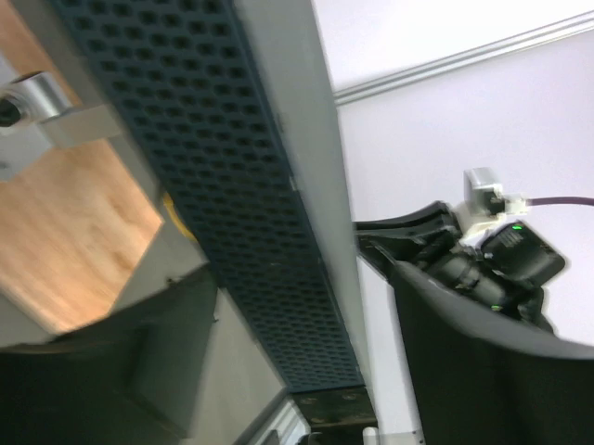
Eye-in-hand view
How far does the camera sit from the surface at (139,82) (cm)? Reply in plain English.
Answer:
I'd say 9.3cm.
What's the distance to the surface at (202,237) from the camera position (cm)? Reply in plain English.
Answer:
Roughly 12.5cm.
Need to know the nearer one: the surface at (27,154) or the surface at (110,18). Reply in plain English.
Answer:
The closer one is the surface at (110,18).
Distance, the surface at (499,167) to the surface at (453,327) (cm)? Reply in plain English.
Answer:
Straight line: 91.9cm.
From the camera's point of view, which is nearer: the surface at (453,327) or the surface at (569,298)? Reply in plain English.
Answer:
Should be the surface at (453,327).
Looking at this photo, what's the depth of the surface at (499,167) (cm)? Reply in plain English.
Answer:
The surface at (499,167) sits about 87.3cm away.
